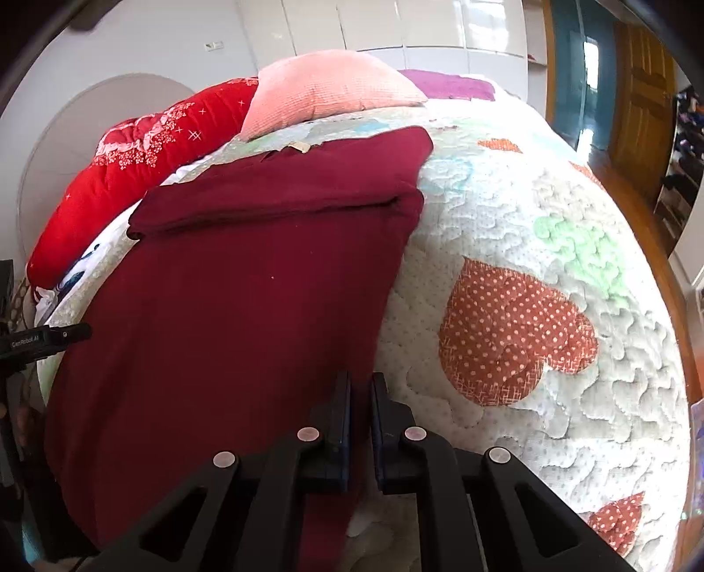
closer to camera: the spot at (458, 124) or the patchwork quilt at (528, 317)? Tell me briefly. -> The patchwork quilt at (528, 317) is nearer.
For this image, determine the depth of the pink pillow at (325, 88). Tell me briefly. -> 17 inches, roughly.
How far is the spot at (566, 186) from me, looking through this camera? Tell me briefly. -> 8 inches or so.
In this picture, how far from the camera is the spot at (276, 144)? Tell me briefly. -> Around 16 inches.
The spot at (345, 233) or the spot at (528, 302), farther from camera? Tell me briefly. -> The spot at (345, 233) is more distant.
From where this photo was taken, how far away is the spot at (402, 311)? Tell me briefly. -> Roughly 6 inches from the viewpoint.
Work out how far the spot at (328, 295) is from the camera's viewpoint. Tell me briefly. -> It's 6 inches away.
